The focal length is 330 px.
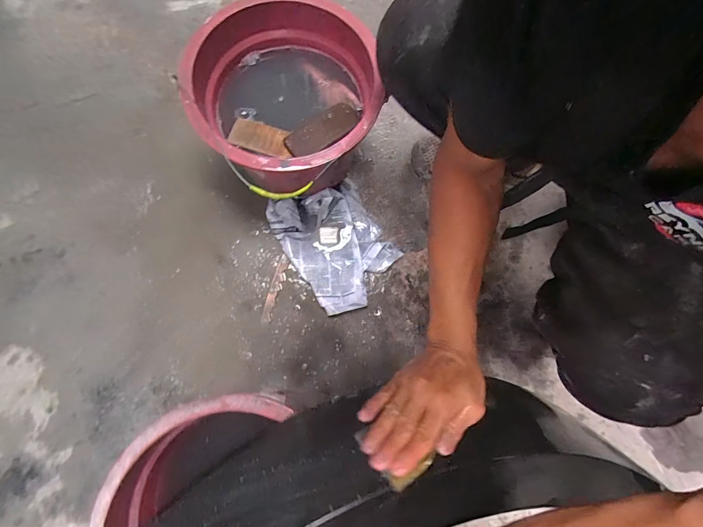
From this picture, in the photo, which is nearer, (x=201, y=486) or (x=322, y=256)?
(x=201, y=486)

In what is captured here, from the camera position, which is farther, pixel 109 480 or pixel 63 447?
pixel 63 447

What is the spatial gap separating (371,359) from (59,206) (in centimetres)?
66.5

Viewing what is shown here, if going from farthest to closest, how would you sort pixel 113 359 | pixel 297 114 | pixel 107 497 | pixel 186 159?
pixel 186 159, pixel 113 359, pixel 297 114, pixel 107 497

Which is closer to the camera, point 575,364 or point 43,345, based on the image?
point 575,364

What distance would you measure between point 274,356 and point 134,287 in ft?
0.951

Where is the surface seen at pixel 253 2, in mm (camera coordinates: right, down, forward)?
(-144, -382, 481)

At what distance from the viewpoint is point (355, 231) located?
0.636 meters

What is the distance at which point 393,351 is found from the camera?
0.611 metres

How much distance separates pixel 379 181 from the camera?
667mm

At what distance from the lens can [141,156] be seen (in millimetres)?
654

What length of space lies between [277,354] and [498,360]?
402 millimetres

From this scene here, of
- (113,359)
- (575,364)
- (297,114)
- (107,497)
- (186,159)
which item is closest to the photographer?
(575,364)

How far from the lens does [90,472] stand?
1.807ft

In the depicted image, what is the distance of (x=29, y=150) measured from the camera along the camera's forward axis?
64.7cm

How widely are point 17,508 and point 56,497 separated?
6.3cm

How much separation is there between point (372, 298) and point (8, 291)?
67.1 centimetres

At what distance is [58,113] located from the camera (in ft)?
2.156

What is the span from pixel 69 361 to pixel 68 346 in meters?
0.027

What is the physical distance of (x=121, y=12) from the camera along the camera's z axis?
74.4 cm

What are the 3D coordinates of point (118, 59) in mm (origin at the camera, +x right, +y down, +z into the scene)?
(-499, -437, 700)

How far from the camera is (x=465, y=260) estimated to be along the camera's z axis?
37.7 centimetres

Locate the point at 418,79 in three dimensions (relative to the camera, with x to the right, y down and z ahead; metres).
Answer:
(0.070, -0.192, 0.347)
